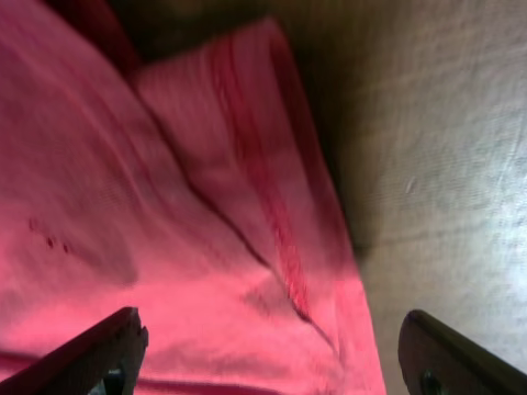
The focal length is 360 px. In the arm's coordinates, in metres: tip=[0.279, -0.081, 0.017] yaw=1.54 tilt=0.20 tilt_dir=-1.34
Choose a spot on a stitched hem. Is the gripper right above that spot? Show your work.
Stitched hem: pixel (275, 209)
Going straight down, the gripper lands at: (285, 270)
Gap right in the image: about -0.004 m
Gap up in the image: about 0.022 m
Image right, in the arm's axes = (cos(yaw), sin(yaw)) = (cos(1.54), sin(1.54)) = (0.031, 1.000)
Image up, in the arm's axes = (-sin(yaw), cos(yaw)) = (-1.000, 0.031)
Move = gap right * image right + gap up * image up = -0.004 * (0.031, 1.000) + 0.022 * (-1.000, 0.031) = (-0.022, -0.003) m
New position = tip + move = (0.279, -0.081) + (-0.022, -0.003) = (0.257, -0.084) m
Distance to move = sqrt((-0.022)^2 + (-0.003)^2) = 0.022 m
Lined up (within 0.02 m)? 0.022 >= 0.02, so no
